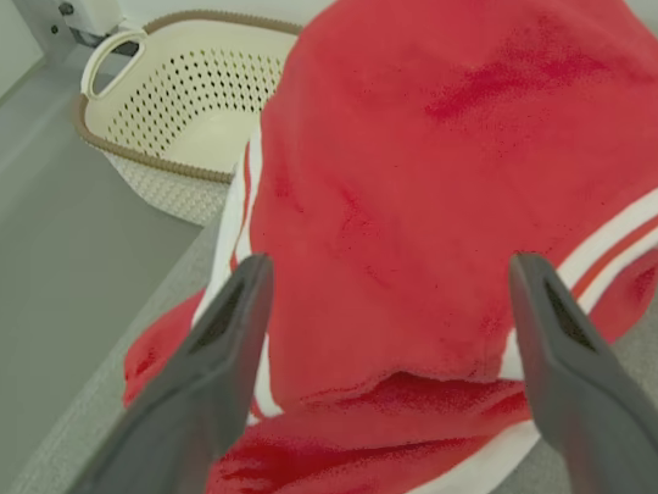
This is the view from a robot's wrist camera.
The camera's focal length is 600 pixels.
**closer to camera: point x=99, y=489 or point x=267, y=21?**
Point x=99, y=489

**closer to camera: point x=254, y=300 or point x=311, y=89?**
Point x=254, y=300

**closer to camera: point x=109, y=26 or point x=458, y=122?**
Point x=458, y=122

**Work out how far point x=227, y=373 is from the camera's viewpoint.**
3.4 inches

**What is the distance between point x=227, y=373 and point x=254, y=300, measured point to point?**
0.6 inches

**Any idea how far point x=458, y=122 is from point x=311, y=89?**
1.7 inches

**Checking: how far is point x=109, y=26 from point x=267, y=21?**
9.6 inches

